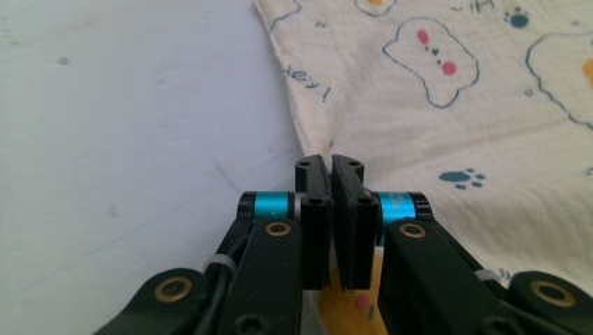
camera depth of the surface at [53, 317] (mm):
96
camera depth of the fabric at [448, 117] (mm):
130
camera depth of the surface at [515, 203] (mm):
97
camera depth of the surface at [225, 161] (mm):
127
camera depth of the surface at [58, 152] (mm):
129
camera depth of the surface at [505, 205] (mm):
96
